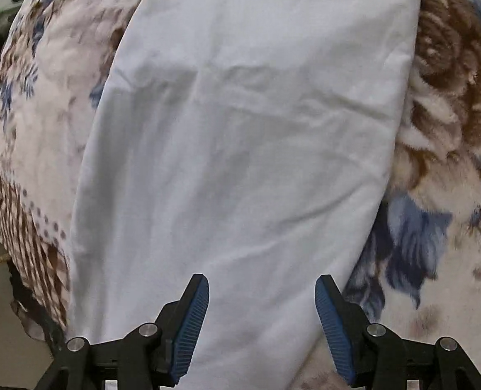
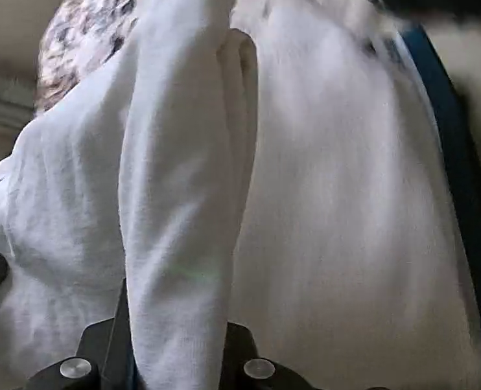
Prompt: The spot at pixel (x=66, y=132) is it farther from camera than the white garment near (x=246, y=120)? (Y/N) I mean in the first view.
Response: Y

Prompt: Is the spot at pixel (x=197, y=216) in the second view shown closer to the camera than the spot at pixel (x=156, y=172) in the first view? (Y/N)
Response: Y

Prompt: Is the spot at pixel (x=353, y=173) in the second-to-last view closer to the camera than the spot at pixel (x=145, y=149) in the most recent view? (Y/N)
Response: N

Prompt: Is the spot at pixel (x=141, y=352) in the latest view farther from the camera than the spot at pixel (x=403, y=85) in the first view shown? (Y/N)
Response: N

